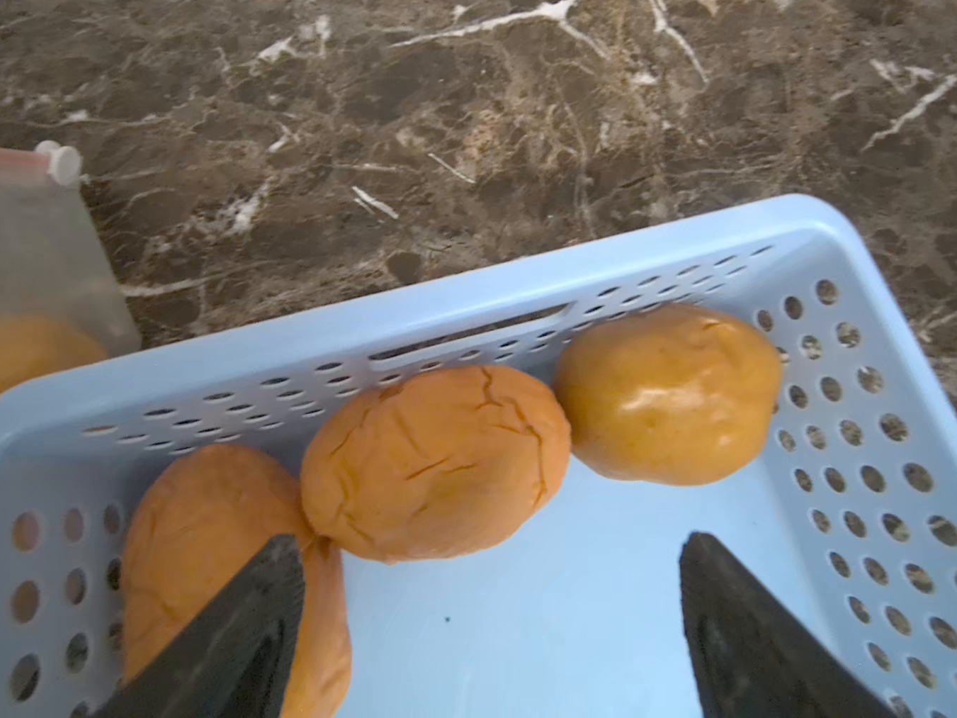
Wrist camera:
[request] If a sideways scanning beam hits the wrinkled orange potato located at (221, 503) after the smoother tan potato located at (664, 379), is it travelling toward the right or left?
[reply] left
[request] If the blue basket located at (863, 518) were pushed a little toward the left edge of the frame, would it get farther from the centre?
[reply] no
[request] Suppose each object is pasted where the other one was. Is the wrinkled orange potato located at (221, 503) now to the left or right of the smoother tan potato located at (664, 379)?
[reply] right
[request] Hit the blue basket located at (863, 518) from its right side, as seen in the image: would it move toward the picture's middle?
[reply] yes
